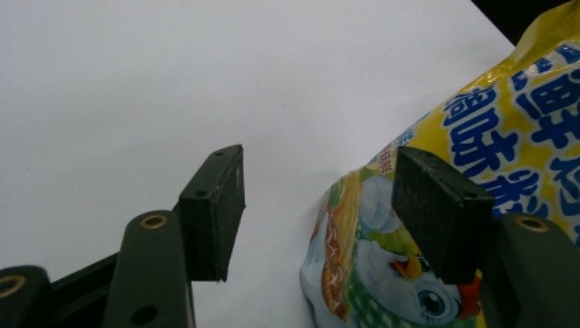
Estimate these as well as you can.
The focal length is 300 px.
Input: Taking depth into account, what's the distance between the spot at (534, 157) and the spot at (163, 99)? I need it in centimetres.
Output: 20.3
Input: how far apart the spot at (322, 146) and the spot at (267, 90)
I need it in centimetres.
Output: 6.5
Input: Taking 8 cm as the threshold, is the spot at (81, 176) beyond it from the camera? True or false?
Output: True
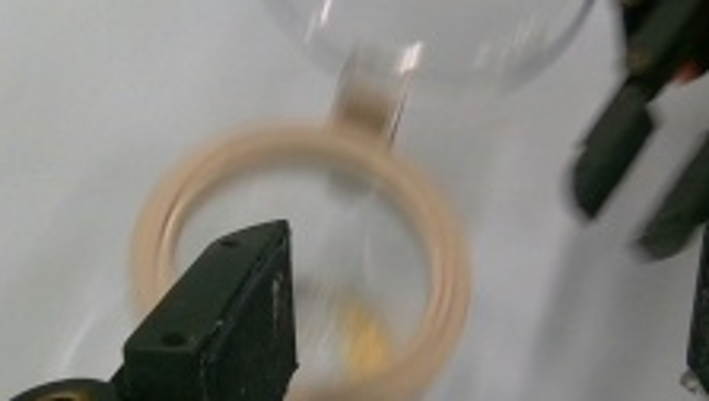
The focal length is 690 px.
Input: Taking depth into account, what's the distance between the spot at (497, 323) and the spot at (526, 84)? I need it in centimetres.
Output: 12.8
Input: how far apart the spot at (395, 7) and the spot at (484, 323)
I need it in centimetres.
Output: 13.5
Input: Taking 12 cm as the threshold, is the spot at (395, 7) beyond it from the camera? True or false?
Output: True
